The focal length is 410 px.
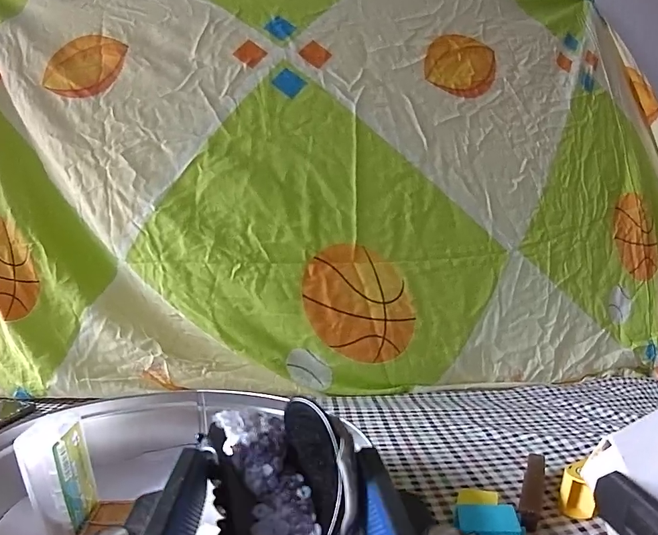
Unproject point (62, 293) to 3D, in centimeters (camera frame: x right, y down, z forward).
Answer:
(-36.3, 2.0, 48.0)

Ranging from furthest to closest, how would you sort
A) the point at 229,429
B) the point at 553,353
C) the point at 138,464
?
1. the point at 553,353
2. the point at 138,464
3. the point at 229,429

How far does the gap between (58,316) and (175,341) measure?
0.583 ft

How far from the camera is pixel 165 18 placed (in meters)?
0.50

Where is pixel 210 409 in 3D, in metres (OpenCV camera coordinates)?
(-0.104, 0.123, 0.334)

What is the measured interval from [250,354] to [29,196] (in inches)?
15.85

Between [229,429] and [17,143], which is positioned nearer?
[229,429]

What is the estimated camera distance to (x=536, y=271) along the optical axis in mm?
575

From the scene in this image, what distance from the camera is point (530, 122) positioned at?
586 mm

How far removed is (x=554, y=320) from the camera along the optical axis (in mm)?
579

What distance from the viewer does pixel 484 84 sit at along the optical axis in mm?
577

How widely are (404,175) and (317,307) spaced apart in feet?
0.70

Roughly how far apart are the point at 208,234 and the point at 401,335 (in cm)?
28.5

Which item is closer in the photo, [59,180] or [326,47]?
[59,180]

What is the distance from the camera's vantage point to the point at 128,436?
1.005 ft

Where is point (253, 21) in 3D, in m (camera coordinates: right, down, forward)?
(-0.095, -0.371, 0.524)

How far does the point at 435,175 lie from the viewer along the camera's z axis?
554 mm

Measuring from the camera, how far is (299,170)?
524 mm

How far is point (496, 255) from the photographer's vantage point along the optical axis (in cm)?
56.6

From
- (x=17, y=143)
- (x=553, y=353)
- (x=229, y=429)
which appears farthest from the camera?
(x=553, y=353)

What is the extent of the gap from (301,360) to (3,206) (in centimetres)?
49.7

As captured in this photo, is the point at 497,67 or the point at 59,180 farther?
the point at 497,67

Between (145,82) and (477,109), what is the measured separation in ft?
1.57
